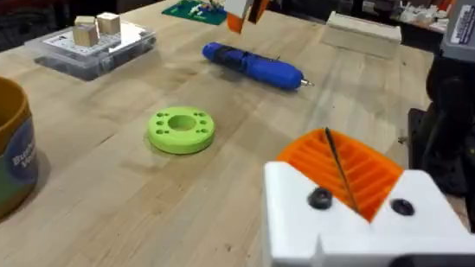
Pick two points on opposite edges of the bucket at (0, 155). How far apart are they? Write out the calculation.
Real size ≈ 13.1 cm
Opposite edges: (7, 79), (7, 214)
Size in pixels = 214 − 79 = 135 px
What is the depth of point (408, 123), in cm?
53.3
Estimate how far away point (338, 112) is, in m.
0.540
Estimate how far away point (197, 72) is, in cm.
59.2
